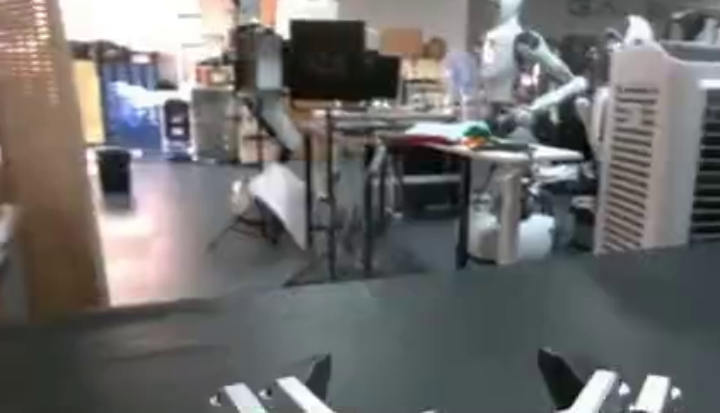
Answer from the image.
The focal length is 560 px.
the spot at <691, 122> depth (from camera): 53.0 inches
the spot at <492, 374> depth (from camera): 19.3 inches
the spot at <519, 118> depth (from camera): 116.5 inches
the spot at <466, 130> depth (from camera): 82.2 inches
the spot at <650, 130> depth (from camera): 58.1 inches
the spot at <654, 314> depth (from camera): 23.9 inches
